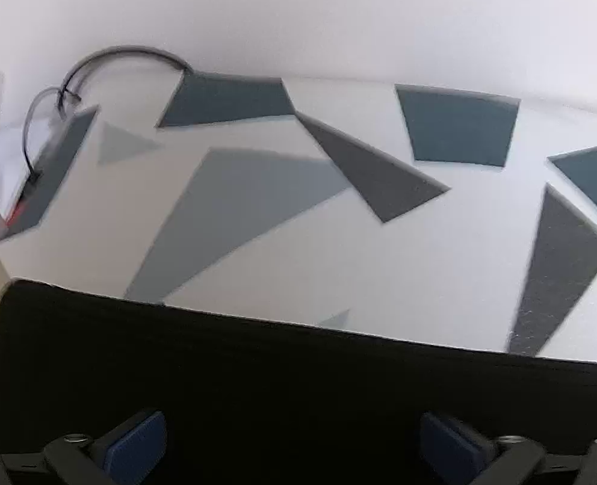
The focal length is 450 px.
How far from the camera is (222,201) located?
0.883 feet

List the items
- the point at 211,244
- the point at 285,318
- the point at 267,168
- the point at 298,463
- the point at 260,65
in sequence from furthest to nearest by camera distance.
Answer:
the point at 260,65 → the point at 267,168 → the point at 211,244 → the point at 285,318 → the point at 298,463

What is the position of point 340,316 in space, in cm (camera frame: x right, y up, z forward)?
(1.9, -3.4, 20.3)

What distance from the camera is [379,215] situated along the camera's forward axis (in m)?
0.250

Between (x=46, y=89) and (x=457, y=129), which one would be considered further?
(x=46, y=89)

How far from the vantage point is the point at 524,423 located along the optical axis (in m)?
0.133

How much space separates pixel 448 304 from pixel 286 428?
10.5 centimetres

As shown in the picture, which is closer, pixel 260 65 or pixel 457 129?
pixel 457 129

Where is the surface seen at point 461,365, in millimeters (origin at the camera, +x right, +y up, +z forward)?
(55, -40, 142)

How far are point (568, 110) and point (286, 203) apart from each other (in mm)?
282

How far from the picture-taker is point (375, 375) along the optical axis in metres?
0.143

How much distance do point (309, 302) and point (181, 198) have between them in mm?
117

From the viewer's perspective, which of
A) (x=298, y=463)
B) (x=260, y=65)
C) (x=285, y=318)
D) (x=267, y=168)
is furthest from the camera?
(x=260, y=65)

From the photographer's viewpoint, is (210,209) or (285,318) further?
(210,209)

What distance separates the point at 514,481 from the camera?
0.234ft

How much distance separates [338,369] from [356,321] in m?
0.058

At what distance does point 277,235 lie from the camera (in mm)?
243

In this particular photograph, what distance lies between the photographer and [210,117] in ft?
1.127

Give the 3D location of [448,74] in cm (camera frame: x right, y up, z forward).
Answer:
(12.9, 14.9, 36.1)

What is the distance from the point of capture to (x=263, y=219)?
25.4cm

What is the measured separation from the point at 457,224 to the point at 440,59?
18.9 cm

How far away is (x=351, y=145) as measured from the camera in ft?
0.990

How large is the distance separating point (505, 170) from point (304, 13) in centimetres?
20.7
